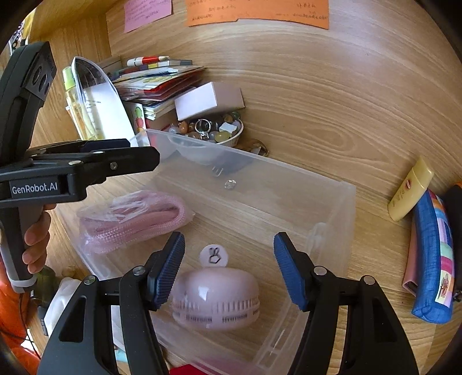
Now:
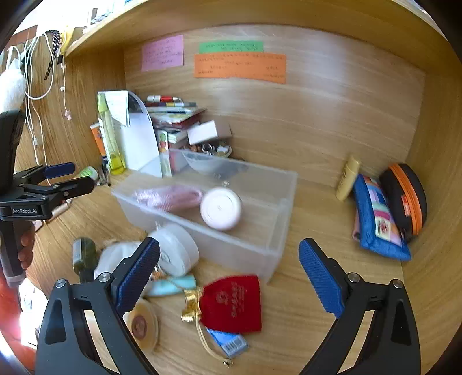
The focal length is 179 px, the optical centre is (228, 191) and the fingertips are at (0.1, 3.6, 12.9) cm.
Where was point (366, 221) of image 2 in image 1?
[430, 277]
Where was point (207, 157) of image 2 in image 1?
[200, 144]
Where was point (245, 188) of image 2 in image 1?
[260, 196]
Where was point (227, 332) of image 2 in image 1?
out of view
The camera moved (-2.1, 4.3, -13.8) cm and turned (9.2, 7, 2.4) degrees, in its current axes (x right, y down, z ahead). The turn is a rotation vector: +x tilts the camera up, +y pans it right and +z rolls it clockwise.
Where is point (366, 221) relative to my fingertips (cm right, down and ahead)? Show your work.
Same point in image 1: (430, 277)
Lens distortion: too large to triangulate
Estimated depth ≈ 21.8 cm
Right of the camera ≈ 22.0 cm
Down from the camera ≈ 4.6 cm
From the fingertips = (right, down, depth) - fingertips = (22.0, 4.6, 21.8) - (0.1, 3.6, 12.9) = (21.9, 1.0, 8.9) cm
If I closed now, would that point be between the fingertips? no
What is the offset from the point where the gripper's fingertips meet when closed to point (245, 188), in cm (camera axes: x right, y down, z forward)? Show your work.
Same point in image 1: (260, 196)
Lens distortion: small
Corrected for the turn = (260, 196) rotated by (-9.2, -7, -2.4) degrees = (239, 224)
Shift in y = 224 - 188 = 36 px
Pixels from centre = 224 - 191 = 33 px
Depth = (focal length · move down - pixels from centre · move ahead) / shift = (179 · 4.3 - 33 · (-13.8)) / 36 = (769.7 - (-455.4)) / 36 = 1225.1 / 36 = 34.0 cm
Right of the camera ≈ 3.4 cm
Down from the camera ≈ -0.6 cm
From the fingertips = (right, down, depth) - fingertips = (3.4, -0.6, 34.0) - (0.1, 3.6, 12.9) = (3.3, -4.2, 21.1) cm
If I closed now, would that point be between the fingertips? no
